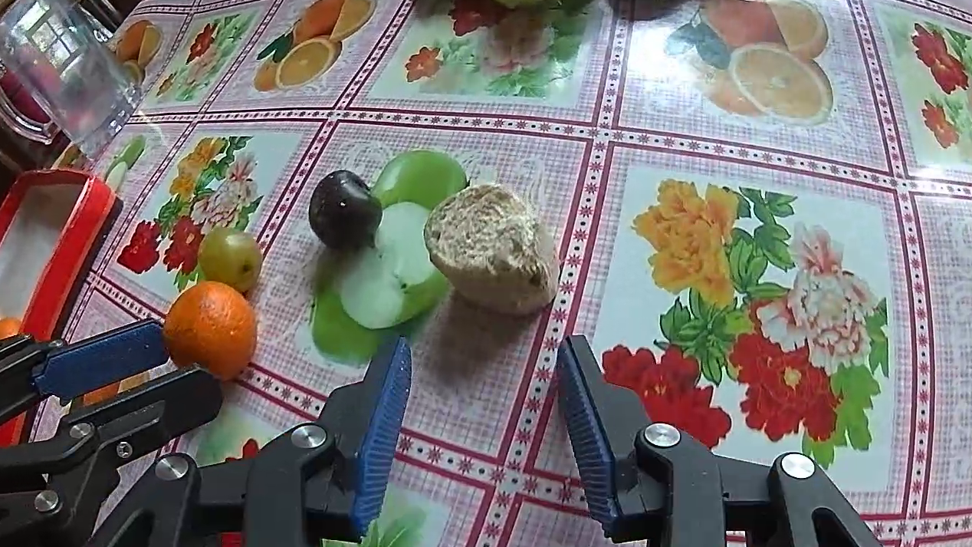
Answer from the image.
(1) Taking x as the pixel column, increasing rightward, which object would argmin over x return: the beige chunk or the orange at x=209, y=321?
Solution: the orange
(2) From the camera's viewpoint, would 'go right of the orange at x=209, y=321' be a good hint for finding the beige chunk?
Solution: yes
